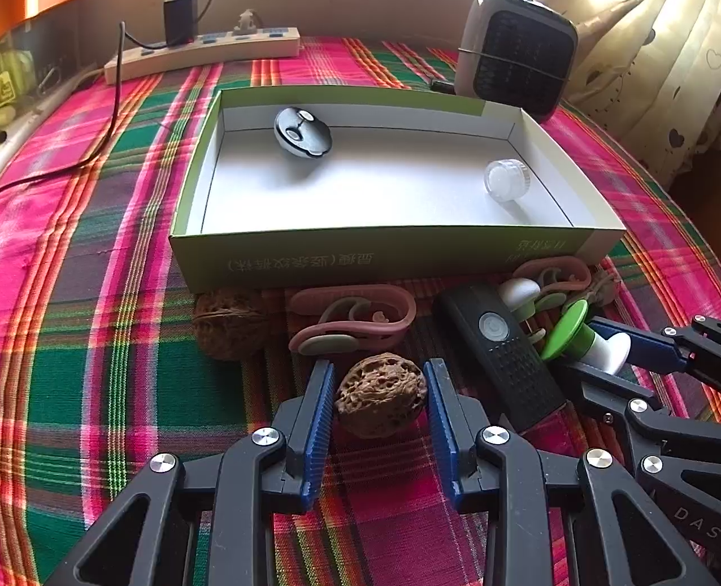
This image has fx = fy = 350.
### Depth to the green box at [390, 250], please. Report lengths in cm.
14.1

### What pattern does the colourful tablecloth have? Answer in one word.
Plaid

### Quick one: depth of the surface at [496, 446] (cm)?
7.2

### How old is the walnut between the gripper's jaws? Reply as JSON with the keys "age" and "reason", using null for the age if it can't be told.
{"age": null, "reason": "A photo can't show how old the walnut is."}

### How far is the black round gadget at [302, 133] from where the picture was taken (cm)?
19.5

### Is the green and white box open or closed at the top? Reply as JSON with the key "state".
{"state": "open"}

